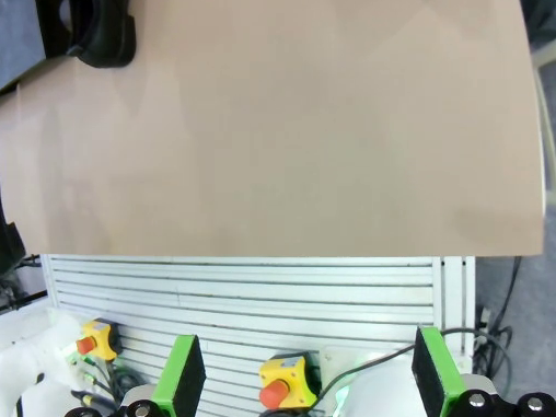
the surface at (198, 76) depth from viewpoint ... 19.2 in
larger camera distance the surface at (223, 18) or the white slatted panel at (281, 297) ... the white slatted panel at (281, 297)
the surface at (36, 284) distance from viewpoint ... 90.5 in
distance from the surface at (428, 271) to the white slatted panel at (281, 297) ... 9.5 in
